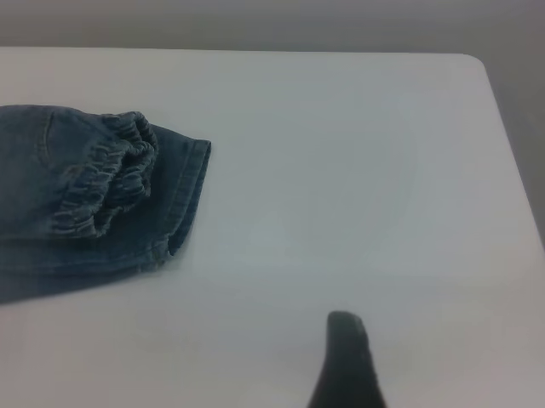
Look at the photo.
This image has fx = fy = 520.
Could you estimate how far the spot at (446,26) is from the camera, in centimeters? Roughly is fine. The spot at (446,26) sits about 77 centimeters away.
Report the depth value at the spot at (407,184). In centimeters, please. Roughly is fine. It's 59 centimeters away.
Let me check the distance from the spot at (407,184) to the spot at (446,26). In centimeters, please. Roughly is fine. Roughly 31 centimeters in a straight line.
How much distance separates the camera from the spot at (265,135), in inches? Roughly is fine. 25 inches from the camera.
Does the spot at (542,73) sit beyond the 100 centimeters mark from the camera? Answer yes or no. no
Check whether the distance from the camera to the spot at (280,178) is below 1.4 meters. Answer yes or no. yes
